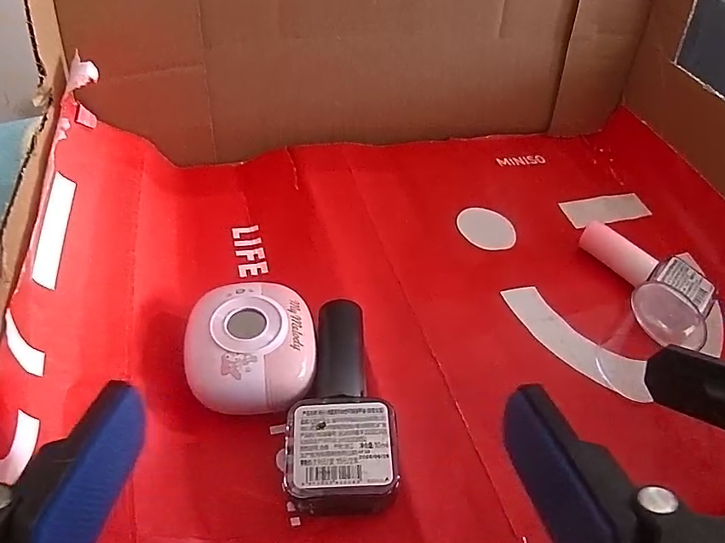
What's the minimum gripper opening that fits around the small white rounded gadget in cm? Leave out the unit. 4.5
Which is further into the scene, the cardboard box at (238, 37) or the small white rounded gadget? cardboard box
